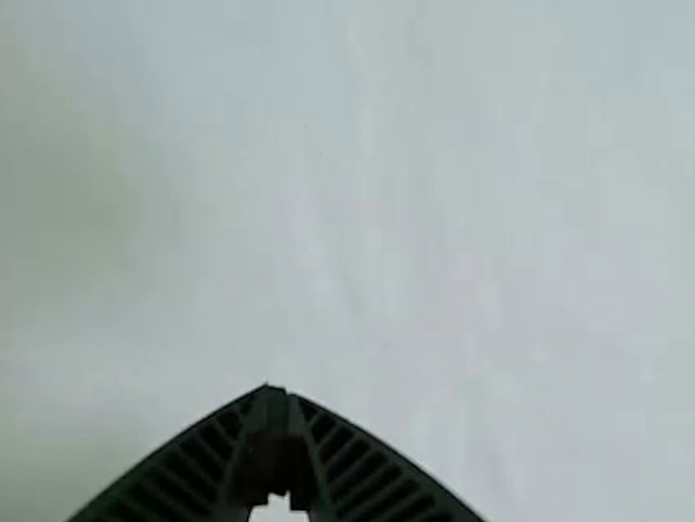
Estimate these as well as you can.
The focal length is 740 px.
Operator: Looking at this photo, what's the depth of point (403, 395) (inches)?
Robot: Roughly 7.4 in.
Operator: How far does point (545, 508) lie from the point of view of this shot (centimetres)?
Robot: Roughly 18.8 cm.
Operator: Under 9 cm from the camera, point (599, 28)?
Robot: No.
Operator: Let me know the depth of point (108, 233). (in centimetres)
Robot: Roughly 18.8 cm.
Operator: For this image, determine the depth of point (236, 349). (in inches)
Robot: Roughly 7.4 in.
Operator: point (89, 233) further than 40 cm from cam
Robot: No.
